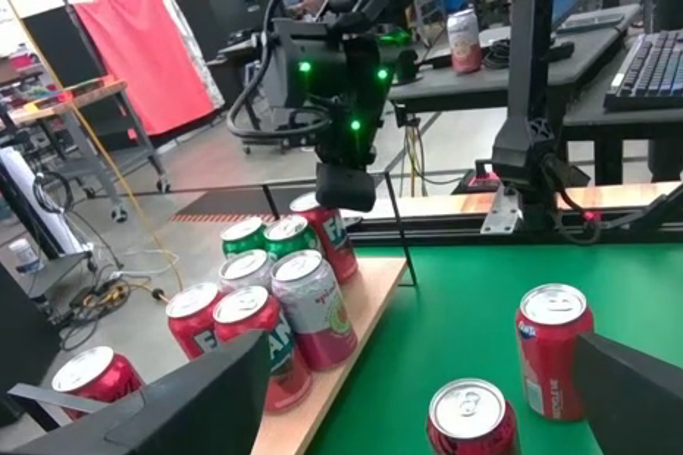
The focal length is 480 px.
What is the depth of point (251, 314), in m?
0.43
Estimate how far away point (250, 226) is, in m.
0.60
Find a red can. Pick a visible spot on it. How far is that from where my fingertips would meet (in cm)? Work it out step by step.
Where the fingertips would meet: at (422, 351), depth ≈ 11.0 cm
Red can: at (555, 316), depth ≈ 39.5 cm
Ahead = object depth - fingertip depth = 39.5 - 11.0 = 28.5 cm
Right of the fingertips ≈ 13.7 cm
Down from the fingertips ≈ 2.1 cm
Straight-line distance = √(ahead² + right² + down²) = √(28.5² + 13.7² + 2.1²) = 31.7 cm
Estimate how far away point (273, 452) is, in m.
0.45
